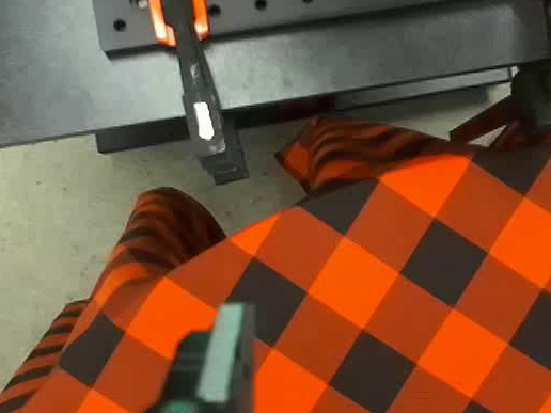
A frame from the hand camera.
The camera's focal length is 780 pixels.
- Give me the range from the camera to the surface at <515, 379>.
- 489mm
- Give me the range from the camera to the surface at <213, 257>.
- 493mm
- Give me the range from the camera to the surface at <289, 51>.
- 480mm
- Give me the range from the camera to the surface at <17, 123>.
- 485mm
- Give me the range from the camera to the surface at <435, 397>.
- 490mm
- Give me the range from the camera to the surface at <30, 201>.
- 1427mm
